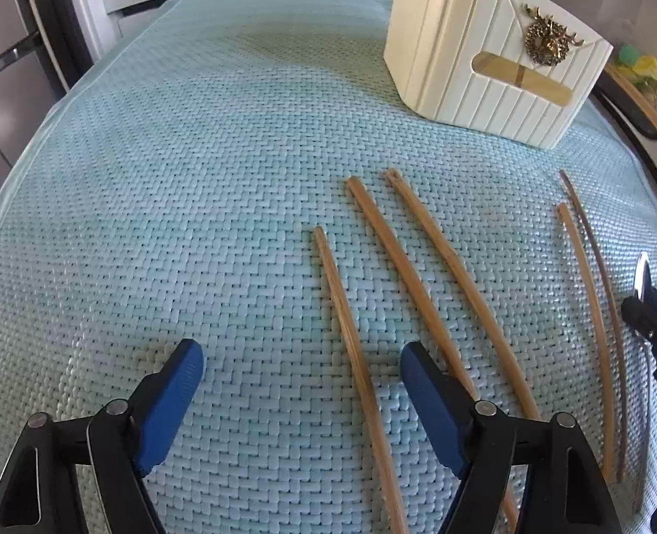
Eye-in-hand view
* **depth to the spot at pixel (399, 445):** 102 millimetres.
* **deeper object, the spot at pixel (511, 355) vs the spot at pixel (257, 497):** The spot at pixel (511, 355).
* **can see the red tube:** 0.
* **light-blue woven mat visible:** 1.
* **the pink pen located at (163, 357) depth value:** No pink pen in this image.
